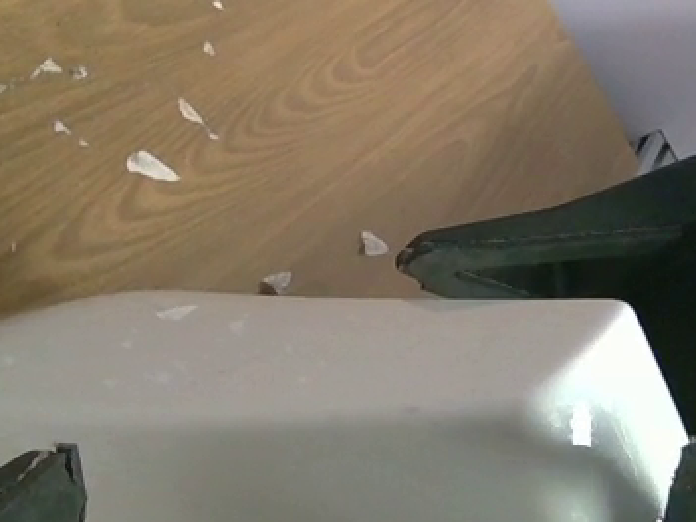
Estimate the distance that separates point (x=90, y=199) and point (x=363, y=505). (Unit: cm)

20.6 cm

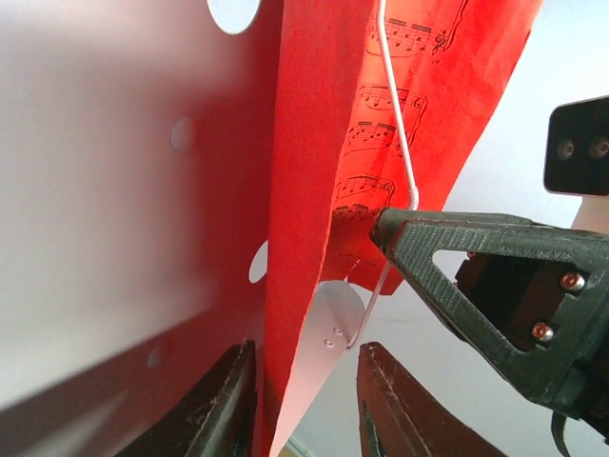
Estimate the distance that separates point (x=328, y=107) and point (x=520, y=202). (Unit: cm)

50.7 cm

